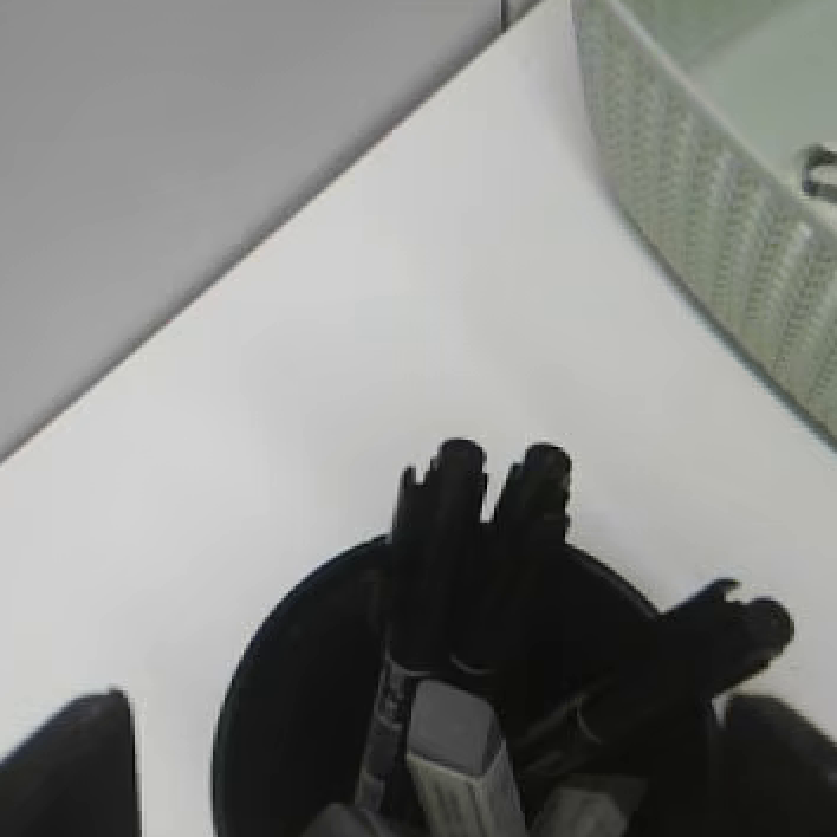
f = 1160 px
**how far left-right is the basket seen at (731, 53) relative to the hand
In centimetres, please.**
right 9.6

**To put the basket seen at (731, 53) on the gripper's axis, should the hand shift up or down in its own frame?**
up

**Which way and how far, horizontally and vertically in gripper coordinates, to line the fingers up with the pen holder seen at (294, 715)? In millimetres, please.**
left 20, down 43

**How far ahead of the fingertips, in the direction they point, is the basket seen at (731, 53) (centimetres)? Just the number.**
26.5

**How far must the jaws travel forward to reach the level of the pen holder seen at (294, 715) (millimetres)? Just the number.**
76

